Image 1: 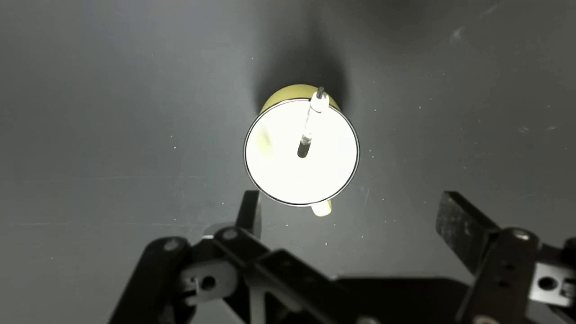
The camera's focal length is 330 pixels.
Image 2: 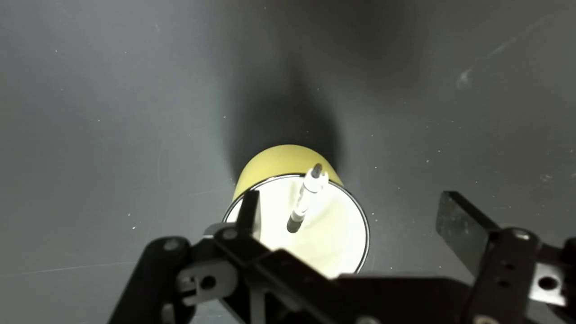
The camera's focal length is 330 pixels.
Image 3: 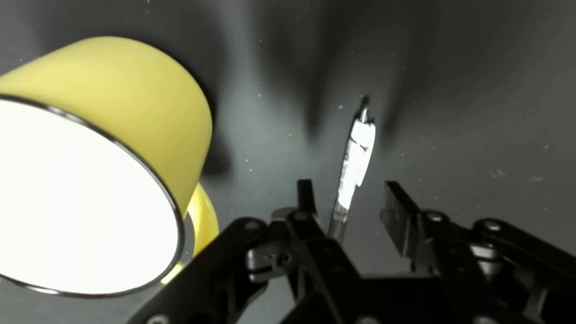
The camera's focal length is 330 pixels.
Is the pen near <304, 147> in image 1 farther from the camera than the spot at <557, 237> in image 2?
no

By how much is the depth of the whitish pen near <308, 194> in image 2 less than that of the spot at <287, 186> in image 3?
34mm

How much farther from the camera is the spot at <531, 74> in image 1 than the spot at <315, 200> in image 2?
130mm

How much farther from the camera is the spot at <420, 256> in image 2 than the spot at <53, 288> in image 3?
184mm

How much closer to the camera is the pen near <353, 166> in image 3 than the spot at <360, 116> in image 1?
142mm

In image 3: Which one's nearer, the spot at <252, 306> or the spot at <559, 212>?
the spot at <559, 212>

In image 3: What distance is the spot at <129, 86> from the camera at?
126mm

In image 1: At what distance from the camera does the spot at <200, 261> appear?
110mm

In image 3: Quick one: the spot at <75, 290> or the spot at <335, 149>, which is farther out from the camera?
the spot at <335, 149>

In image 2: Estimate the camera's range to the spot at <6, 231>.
289mm

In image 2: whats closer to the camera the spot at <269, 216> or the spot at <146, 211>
the spot at <269, 216>

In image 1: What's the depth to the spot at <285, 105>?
254mm

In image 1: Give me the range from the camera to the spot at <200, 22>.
312mm

